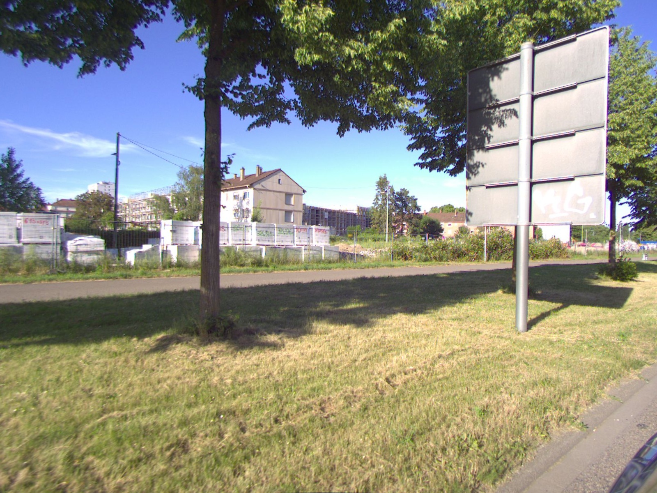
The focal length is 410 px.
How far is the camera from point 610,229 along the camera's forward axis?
62.7 ft

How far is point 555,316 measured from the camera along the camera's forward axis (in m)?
8.16

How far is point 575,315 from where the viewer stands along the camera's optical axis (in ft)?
27.4

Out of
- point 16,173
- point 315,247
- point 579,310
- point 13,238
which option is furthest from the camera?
point 16,173

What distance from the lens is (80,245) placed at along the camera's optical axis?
15573 mm

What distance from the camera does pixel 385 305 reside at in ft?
31.8

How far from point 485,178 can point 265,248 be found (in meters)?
13.0

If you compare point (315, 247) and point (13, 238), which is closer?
point (13, 238)

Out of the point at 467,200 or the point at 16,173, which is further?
the point at 16,173

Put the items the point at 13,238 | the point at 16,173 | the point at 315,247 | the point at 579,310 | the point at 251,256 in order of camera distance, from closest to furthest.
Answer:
the point at 579,310, the point at 13,238, the point at 251,256, the point at 315,247, the point at 16,173

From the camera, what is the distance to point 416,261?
2461 centimetres

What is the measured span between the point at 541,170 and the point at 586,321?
3.00 m

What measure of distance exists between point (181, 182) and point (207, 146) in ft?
186

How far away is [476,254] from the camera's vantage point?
3008 cm

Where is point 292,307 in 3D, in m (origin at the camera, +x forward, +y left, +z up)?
(9.03, 0.79, -1.29)

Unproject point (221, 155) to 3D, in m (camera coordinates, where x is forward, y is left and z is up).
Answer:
(6.07, 1.60, 1.31)

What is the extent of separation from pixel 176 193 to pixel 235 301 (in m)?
49.5

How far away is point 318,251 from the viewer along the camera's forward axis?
70.3ft

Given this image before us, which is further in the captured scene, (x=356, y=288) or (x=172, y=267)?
(x=172, y=267)

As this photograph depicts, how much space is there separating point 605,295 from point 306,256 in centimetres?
1259

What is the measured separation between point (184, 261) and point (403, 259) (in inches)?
532

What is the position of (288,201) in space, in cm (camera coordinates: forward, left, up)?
(6737, 655, 708)

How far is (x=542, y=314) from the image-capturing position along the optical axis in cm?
854
